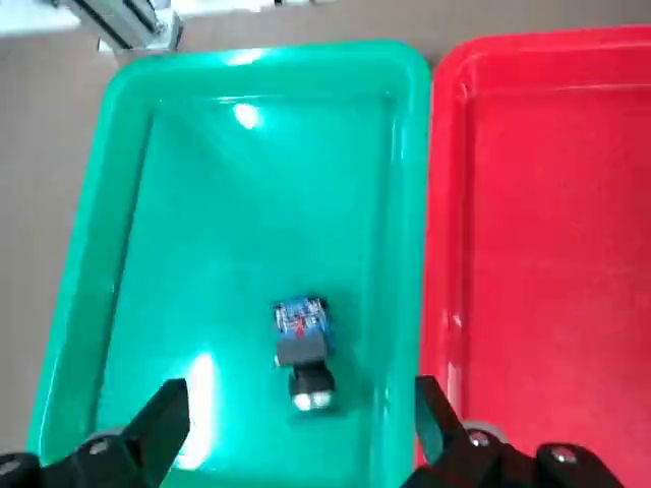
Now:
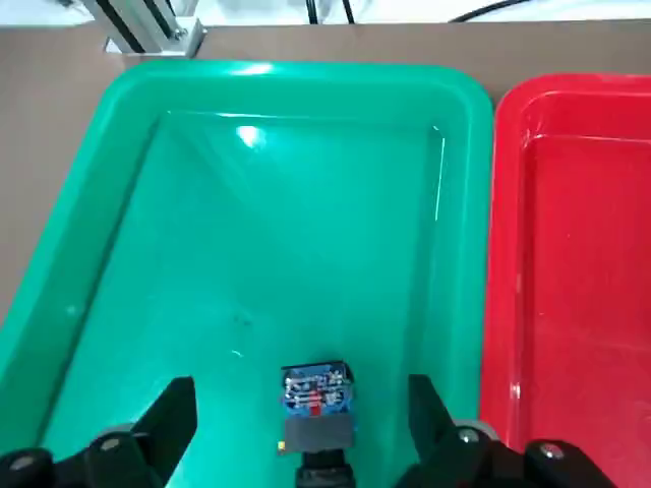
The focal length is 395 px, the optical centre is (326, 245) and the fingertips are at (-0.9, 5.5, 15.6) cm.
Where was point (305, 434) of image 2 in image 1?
[292, 352]
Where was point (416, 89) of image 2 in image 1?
[366, 63]
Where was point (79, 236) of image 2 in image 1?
[104, 222]
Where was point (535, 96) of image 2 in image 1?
[466, 58]
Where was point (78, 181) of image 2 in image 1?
[96, 172]
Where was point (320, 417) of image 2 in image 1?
[303, 338]
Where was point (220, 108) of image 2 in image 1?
[203, 93]
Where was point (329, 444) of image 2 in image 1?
[311, 357]
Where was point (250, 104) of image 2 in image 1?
[229, 87]
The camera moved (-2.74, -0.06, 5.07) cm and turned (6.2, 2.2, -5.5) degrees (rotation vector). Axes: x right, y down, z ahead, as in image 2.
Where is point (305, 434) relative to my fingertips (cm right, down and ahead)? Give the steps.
In image 1: (292, 352)
Lens distortion: small
Corrected for the turn = (292, 352) rotated by (-6.2, -2.2, 5.5) degrees = (263, 395)
Parallax in x = 263 - 305 = -42 px
Pixels from centre = 263 - 326 = -63 px
Depth = (focal length × move right - pixels from centre × move ahead) / parallax = (395 × (-2.74) - (-63) × 5.07) / (-42) = (-1082.3 - (-319.41)) / (-42) = -762.89 / (-42) = 18.2 cm
Right of the camera = (x - centre x) × depth / focal length = (305 - 326) × 18.2 / 395 = -1.0 cm
Down from the camera = (y - centre y) × depth / focal length = (434 - 245) × 18.2 / 395 = 8.7 cm
From the fingertips = (right, down, depth) - fingertips = (-1.0, 8.7, 18.2) - (-0.9, 5.5, 15.6) = (-0.1, 3.2, 2.6) cm
Would closing now pinch that exact spot? no
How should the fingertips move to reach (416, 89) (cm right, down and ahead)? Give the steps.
In image 1: (366, 63)
Lens distortion: small
Corrected for the turn = (366, 63) rotated by (-6.2, -2.2, 5.5) degrees = (364, 117)
Parallax in x = 364 - 416 = -52 px
Pixels from centre = 364 - 326 = 38 px
Depth = (focal length × move right - pixels from centre × move ahead) / parallax = (395 × (-2.74) - 38 × 5.07) / (-52) = (-1082.3 - 192.66) / (-52) = -1274.96 / (-52) = 24.5 cm
Right of the camera = (x - centre x) × depth / focal length = (416 - 326) × 24.5 / 395 = 5.6 cm
Down from the camera = (y - centre y) × depth / focal length = (89 - 245) × 24.5 / 395 = -9.7 cm
From the fingertips = (right, down, depth) - fingertips = (5.6, -9.7, 24.5) - (-0.9, 5.5, 15.6) = (6.5, -15.2, 8.9) cm
Would closing now pinch that exact spot? no
